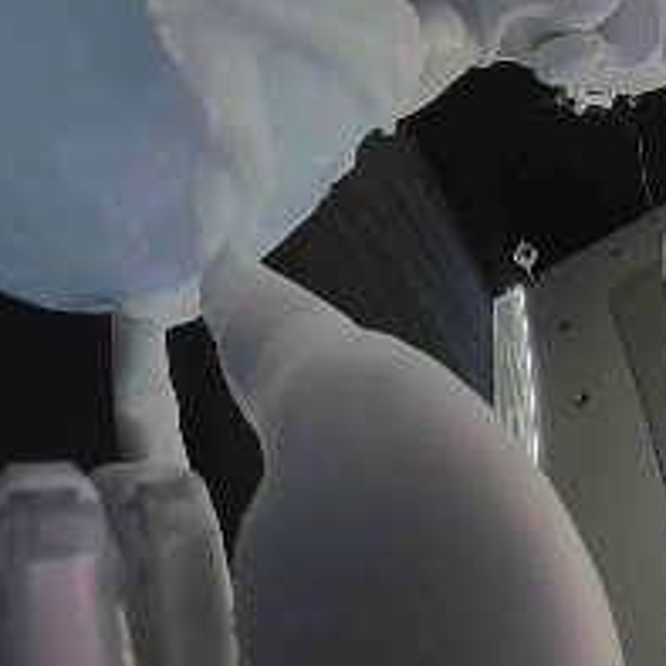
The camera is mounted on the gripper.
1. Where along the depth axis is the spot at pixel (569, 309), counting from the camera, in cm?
Approx. 226.7 centimeters
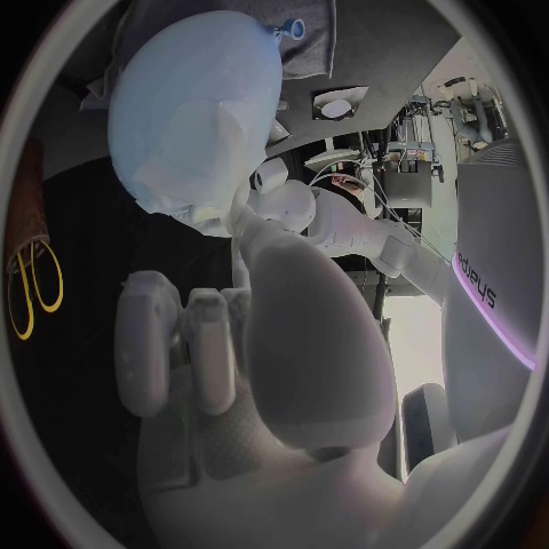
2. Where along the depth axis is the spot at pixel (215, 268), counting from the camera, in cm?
Approx. 80.8 centimeters
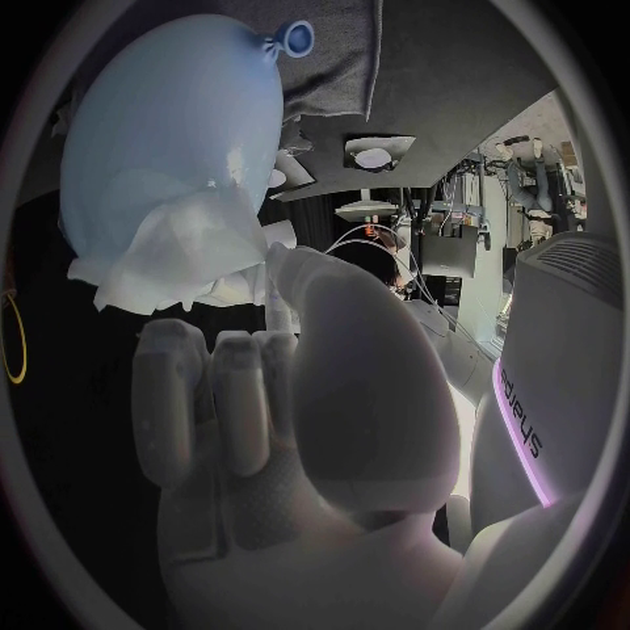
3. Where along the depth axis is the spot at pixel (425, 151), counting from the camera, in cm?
Approx. 26.6 centimeters
